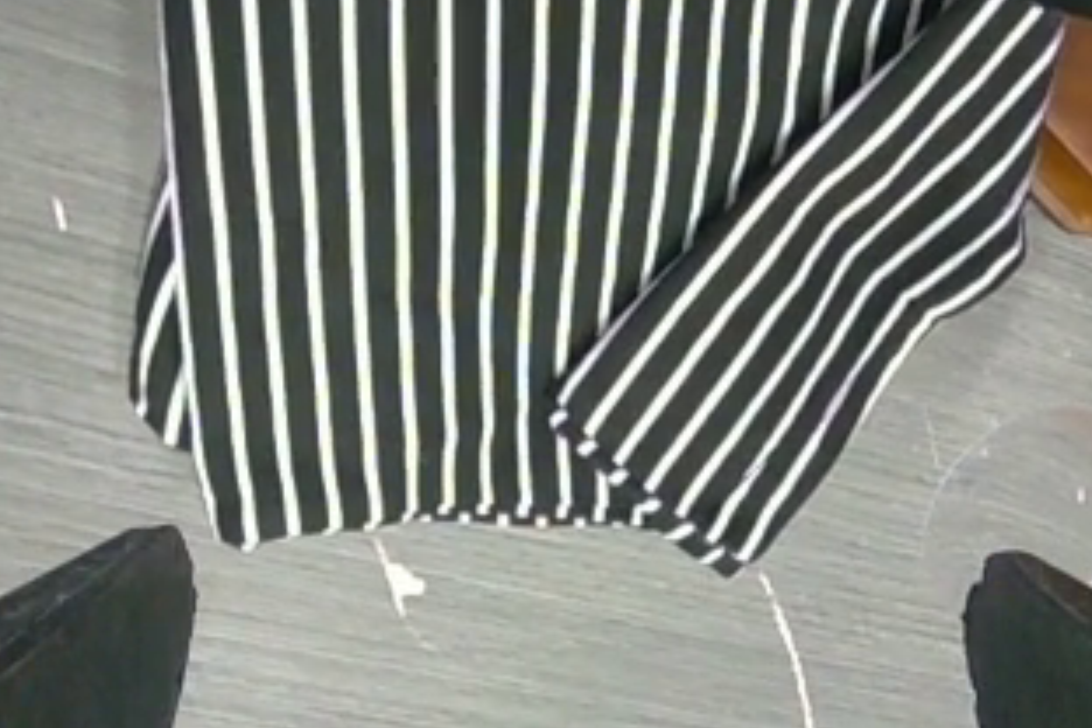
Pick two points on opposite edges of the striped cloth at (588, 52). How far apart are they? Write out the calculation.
Physical size ~ 18.3 cm
Opposite edges: (162, 31), (1047, 76)
Apparent size = sqrt((1047 - 162)**2 + (76 - 31)**2) = 886 px
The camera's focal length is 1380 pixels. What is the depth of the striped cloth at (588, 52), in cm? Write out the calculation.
Distance = focal length * physical size / apparent size = 1380 * 18.3 / 886 = 28.5 cm
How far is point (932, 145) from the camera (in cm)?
29.8
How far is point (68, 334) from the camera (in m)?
0.306
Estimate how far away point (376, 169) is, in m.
0.288
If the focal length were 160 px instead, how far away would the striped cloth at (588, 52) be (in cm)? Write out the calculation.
Distance = focal length * physical size / apparent size = 160 * 18.3 / 886 = 3.3 cm
